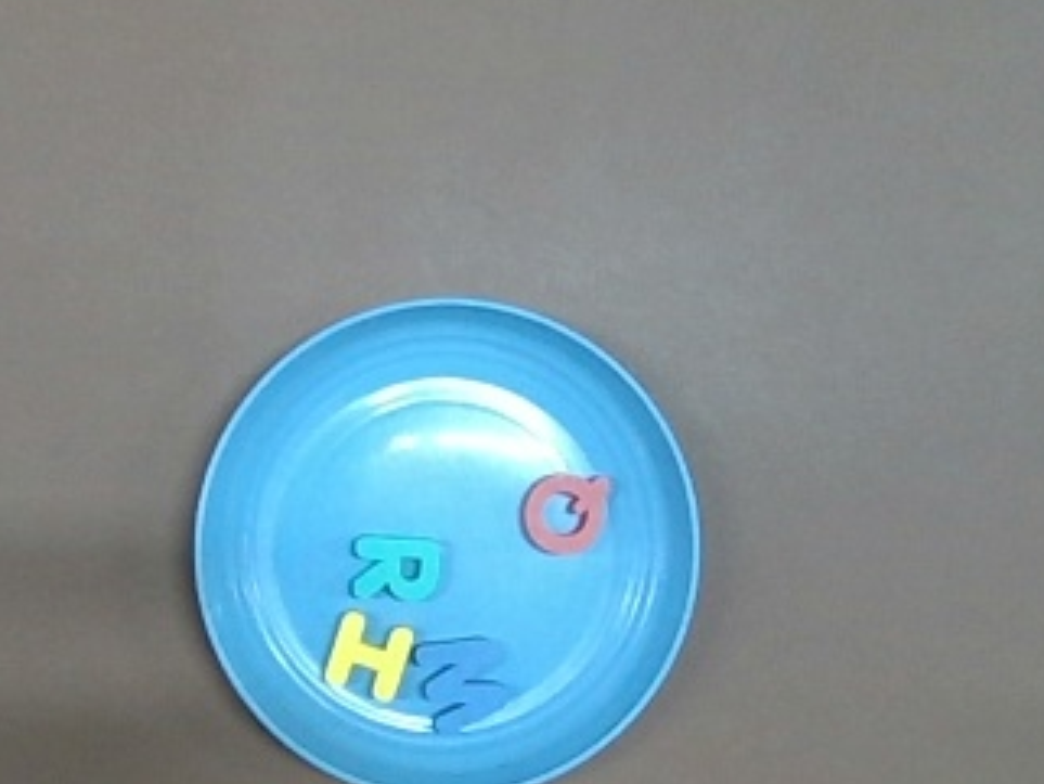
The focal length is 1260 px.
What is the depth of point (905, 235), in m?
0.512
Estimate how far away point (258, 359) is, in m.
0.510
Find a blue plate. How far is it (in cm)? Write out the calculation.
Pixel: (443, 522)
Opposite edges: (196, 549), (700, 549)
Apparent size = 700 − 196 = 504 px
Actual size ≈ 19.8 cm
Distance from the camera = focal length × actual size / apparent size = 1260 × 19.8 / 504 = 49.5 cm
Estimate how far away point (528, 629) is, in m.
0.510
